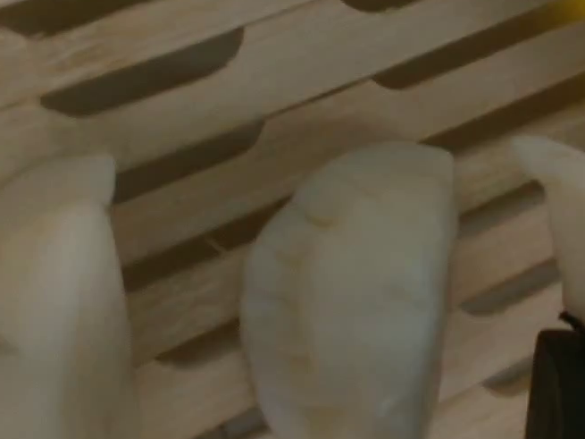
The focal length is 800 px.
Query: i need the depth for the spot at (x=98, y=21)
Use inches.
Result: 5.1 inches
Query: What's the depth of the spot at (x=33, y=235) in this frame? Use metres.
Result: 0.113 metres
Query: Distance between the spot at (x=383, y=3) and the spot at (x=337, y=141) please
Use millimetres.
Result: 26 millimetres
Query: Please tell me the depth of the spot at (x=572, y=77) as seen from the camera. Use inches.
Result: 5.5 inches
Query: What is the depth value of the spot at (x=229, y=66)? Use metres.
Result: 0.134 metres
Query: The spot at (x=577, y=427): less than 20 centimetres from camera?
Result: yep
